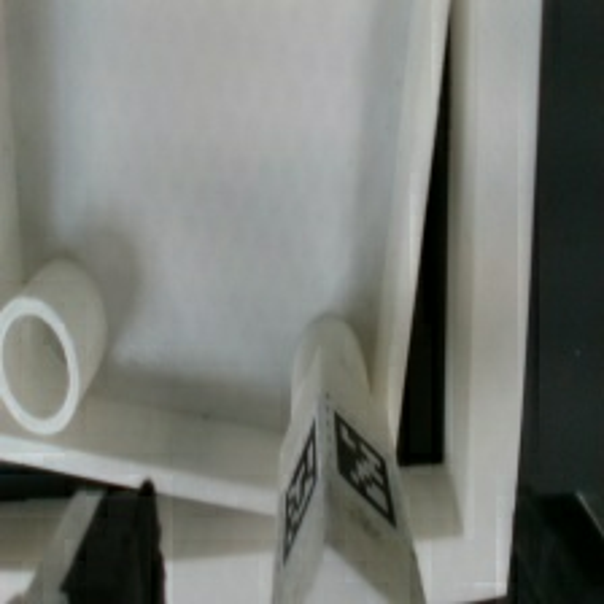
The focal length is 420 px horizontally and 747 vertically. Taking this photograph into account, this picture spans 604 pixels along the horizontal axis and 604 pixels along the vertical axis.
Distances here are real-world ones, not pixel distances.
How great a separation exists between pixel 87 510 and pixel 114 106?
117mm

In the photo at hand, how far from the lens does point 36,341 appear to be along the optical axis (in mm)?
175

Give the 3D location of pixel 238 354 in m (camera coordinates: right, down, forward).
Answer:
(-0.030, 0.014, 0.189)

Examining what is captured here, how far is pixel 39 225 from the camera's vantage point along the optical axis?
0.176m

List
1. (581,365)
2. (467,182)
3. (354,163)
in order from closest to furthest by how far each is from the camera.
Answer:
(467,182) → (354,163) → (581,365)

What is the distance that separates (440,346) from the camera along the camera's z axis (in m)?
0.190

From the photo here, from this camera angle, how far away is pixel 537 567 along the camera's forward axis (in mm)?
77

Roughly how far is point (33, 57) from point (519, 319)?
0.191 metres

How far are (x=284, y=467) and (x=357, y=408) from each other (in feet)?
0.096

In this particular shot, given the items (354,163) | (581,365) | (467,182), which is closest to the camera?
(467,182)

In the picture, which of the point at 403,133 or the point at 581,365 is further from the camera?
the point at 581,365

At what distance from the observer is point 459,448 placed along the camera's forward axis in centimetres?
17.7

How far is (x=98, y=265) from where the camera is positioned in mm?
180

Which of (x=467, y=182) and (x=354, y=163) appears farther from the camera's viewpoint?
(x=354, y=163)

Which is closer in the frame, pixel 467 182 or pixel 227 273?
pixel 467 182

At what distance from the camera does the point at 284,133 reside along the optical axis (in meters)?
0.170

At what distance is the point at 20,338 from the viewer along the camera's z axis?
0.551 feet

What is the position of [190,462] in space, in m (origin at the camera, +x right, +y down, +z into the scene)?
(-0.048, 0.038, 0.176)

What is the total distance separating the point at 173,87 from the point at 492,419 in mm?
143

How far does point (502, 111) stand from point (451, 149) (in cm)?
2.6

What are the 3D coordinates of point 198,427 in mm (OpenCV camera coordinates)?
(-48, 33, 190)

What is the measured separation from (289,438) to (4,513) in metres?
0.146

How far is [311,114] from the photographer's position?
0.168 metres
